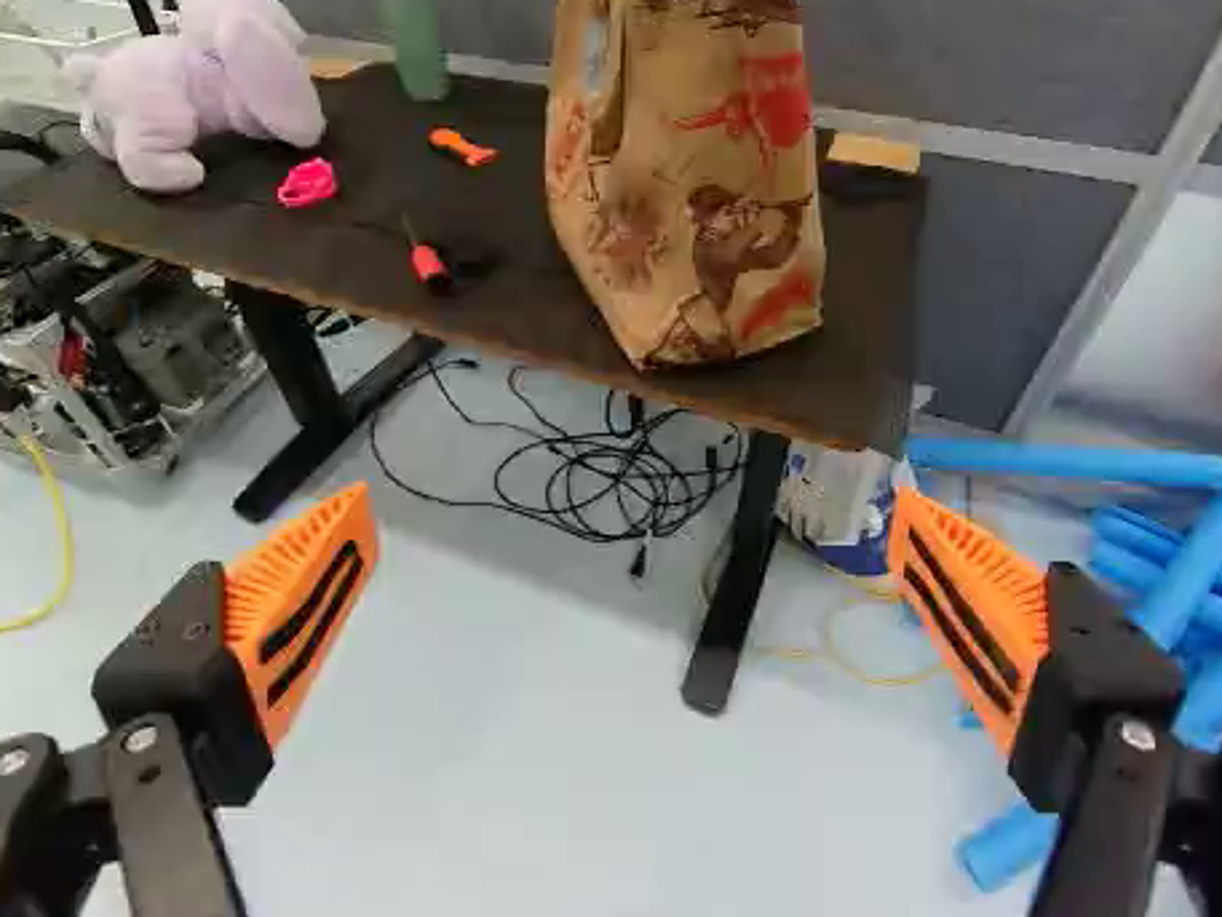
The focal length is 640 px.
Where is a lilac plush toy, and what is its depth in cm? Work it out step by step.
Pixel: (231, 68)
Edge pixels: (84, 122), (298, 46)
Apparent size = sqrt((298 - 84)^2 + (122 - 46)^2) = 227 px
True size ≈ 27.6 cm
Depth = focal length * true size / apparent size = 640 * 27.6 / 227 = 77.8 cm
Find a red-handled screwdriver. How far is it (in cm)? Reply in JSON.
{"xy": [429, 266], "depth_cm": 61.5}
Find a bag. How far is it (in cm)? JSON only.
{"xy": [736, 215], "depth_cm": 44.4}
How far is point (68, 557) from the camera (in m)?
1.117
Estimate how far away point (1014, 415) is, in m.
1.143
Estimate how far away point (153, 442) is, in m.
1.209
